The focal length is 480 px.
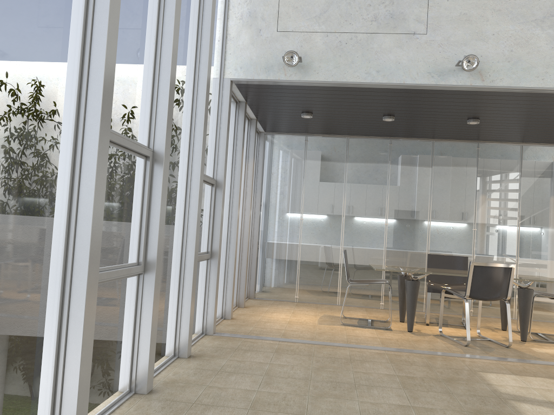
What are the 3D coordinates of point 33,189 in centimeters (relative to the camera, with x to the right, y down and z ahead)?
(-102, -7, 201)

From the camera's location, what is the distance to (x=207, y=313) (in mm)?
4970

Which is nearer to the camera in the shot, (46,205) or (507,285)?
(46,205)

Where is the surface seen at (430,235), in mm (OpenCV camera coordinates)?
(2400, 434, 7480)

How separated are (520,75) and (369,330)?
3227 mm

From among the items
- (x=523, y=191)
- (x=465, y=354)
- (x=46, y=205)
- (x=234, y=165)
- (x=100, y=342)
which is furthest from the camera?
(x=523, y=191)

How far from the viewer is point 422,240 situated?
748 cm

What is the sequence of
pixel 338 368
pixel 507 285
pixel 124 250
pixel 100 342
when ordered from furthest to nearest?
1. pixel 507 285
2. pixel 338 368
3. pixel 124 250
4. pixel 100 342

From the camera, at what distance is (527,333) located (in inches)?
223

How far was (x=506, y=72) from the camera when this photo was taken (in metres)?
4.78

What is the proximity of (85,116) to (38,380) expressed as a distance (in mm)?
1226

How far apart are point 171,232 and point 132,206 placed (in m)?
0.80

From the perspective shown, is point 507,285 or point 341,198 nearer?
point 507,285

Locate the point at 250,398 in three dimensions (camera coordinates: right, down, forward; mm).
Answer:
(-178, 1271, 3189)

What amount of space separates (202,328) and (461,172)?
476 cm

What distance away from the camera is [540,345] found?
5514 mm

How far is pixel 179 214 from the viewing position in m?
3.99

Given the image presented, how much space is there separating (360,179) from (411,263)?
154cm

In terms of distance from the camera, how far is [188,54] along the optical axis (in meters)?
3.96

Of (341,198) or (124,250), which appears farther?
(341,198)

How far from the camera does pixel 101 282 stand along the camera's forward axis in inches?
104

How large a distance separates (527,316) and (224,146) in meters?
4.03

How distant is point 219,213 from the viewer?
197 inches
